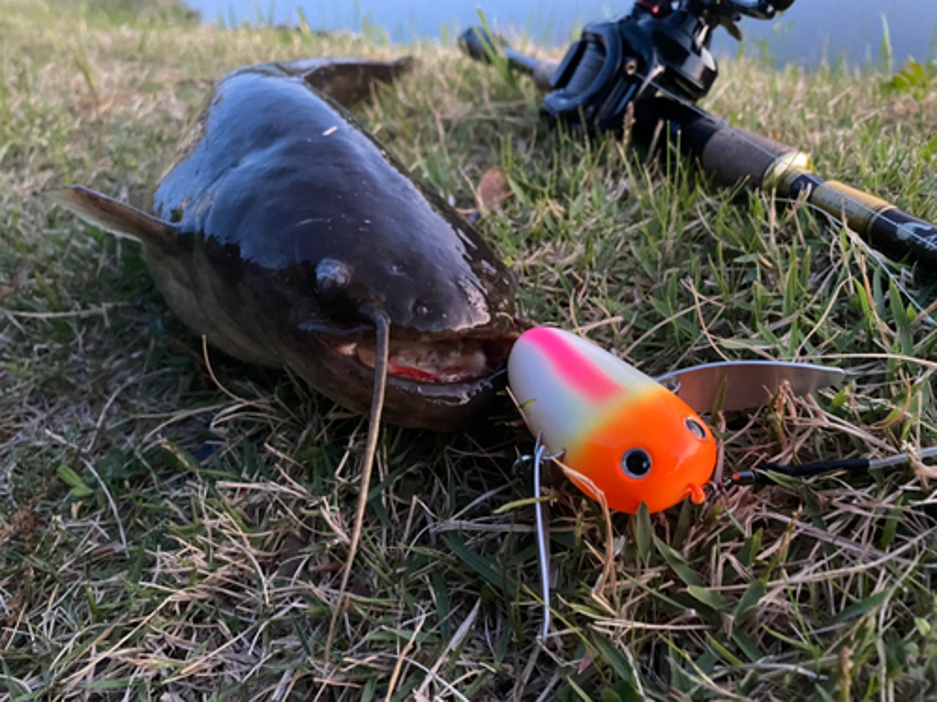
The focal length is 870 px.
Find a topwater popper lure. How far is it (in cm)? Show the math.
Pixel: (609, 422)
Opposite edges: (514, 347), (703, 497)
Size in the image = sqrt((703 - 514)**2 + (497 - 347)**2) = 241 px
Actual size ~ 6.0 cm
Distance = focal length * actual size / size in the image = 870 * 6.0 / 241 = 21.7 cm
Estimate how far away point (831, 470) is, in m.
0.230
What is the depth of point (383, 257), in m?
0.251
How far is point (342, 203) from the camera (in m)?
0.265
